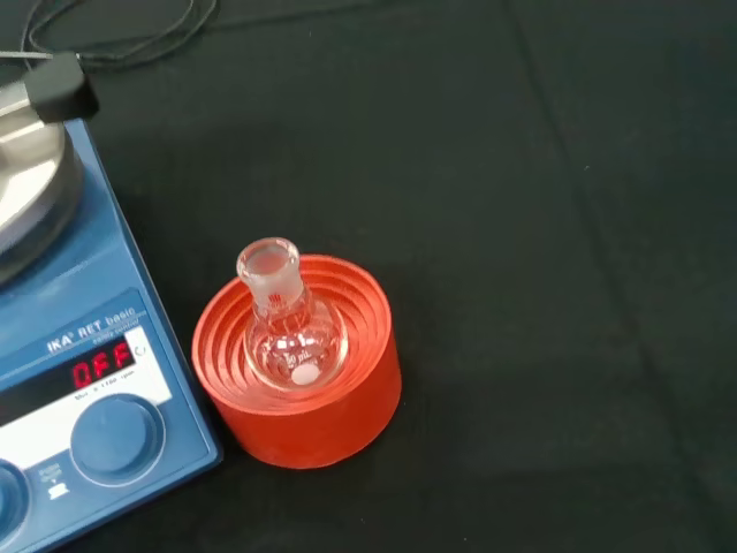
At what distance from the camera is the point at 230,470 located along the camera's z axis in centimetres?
34.2

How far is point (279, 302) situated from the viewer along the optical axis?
304mm

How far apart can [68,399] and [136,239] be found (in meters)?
0.145

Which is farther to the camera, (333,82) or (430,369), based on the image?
(333,82)

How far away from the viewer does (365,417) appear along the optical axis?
1.067 feet

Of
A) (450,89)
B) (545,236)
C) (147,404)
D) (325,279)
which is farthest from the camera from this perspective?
(450,89)

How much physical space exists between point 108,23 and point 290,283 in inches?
16.54

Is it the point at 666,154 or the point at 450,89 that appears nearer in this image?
the point at 666,154

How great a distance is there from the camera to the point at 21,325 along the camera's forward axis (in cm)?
33.8

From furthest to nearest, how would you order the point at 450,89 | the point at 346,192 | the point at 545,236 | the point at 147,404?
1. the point at 450,89
2. the point at 346,192
3. the point at 545,236
4. the point at 147,404

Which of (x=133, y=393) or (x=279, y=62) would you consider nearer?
(x=133, y=393)

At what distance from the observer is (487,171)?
44.8 centimetres

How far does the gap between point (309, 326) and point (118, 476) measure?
10.5 cm

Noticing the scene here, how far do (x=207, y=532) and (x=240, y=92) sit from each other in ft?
1.066

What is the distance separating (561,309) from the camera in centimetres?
37.8

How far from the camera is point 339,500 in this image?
32.7cm

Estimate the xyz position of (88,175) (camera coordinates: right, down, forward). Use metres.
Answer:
(-0.160, -0.058, 0.400)

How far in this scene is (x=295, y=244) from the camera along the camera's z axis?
42.7 cm

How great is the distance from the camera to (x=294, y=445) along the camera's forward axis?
320 mm

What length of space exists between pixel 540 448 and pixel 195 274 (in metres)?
0.221

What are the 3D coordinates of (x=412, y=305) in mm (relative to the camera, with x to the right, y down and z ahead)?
(23, 16, 390)

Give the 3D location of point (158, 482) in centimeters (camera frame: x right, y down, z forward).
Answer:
(-9.4, 9.1, 31.3)

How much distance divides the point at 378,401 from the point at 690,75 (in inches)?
12.86
